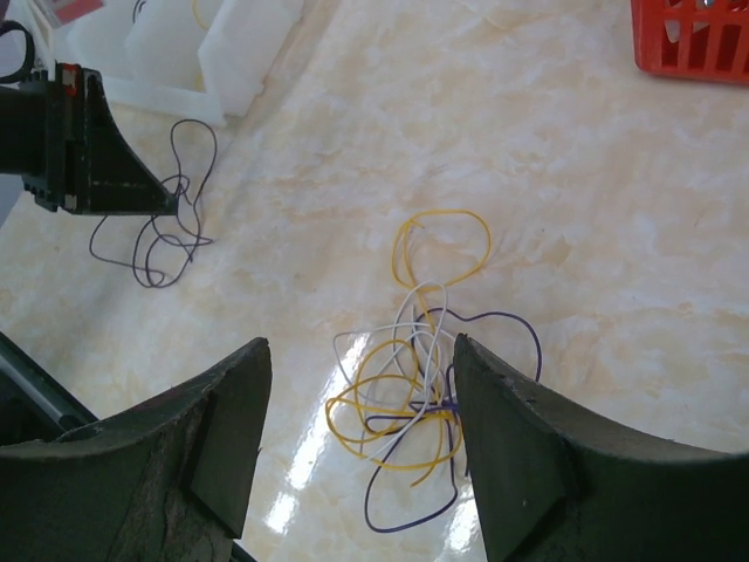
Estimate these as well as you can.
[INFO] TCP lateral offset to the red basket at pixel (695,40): 7.5 in right
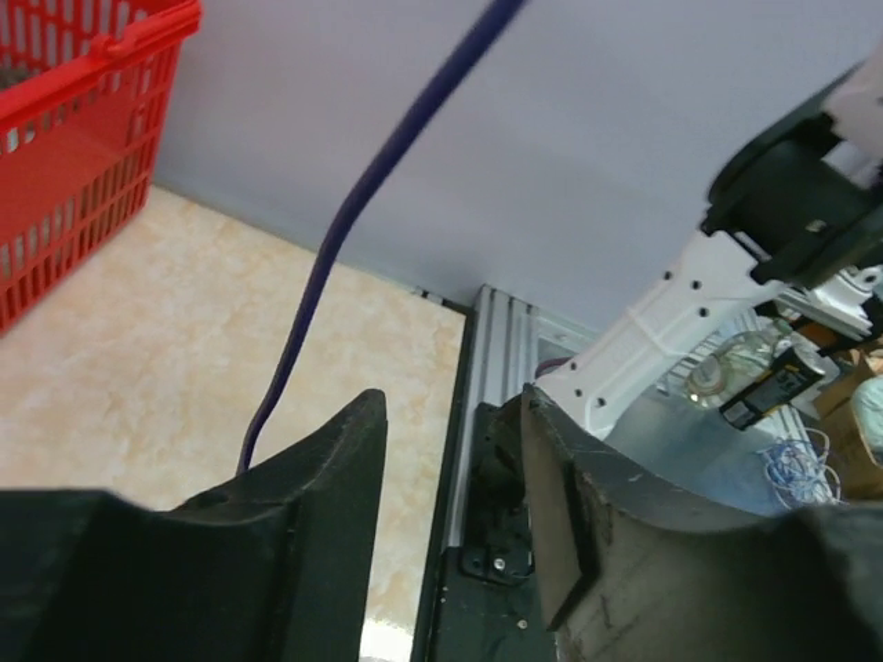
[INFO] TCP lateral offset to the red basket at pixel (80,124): 11.2 in left
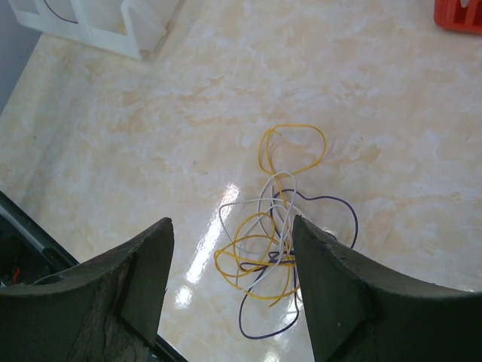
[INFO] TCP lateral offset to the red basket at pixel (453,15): 7.4 in right
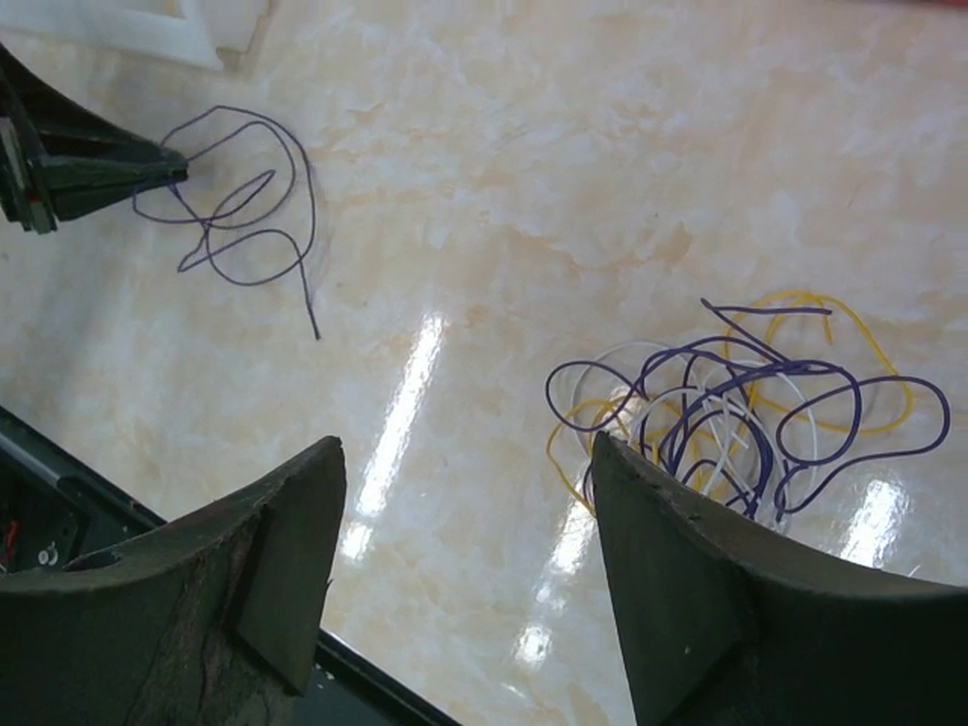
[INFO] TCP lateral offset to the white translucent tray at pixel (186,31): 7.7 in left
